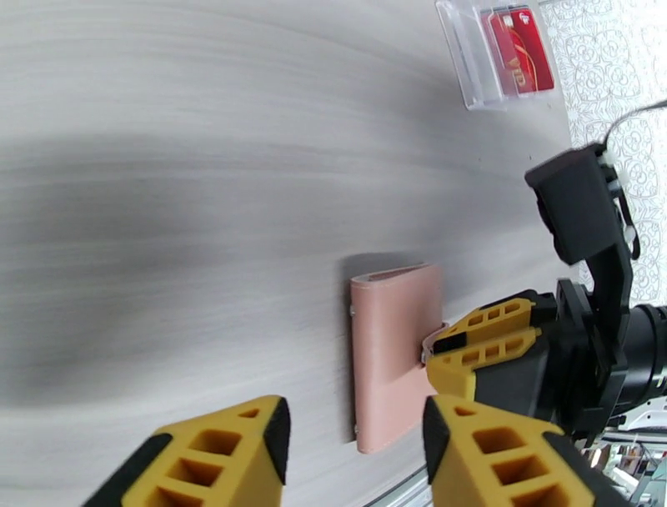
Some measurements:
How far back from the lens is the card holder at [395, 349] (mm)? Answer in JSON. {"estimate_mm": 187}
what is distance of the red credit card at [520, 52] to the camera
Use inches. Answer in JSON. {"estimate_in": 10}
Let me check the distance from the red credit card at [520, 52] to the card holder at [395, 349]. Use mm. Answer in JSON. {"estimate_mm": 287}
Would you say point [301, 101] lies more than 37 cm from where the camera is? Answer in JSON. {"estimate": false}
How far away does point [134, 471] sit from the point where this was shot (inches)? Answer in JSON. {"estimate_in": 2}
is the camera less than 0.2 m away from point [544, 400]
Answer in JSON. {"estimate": true}
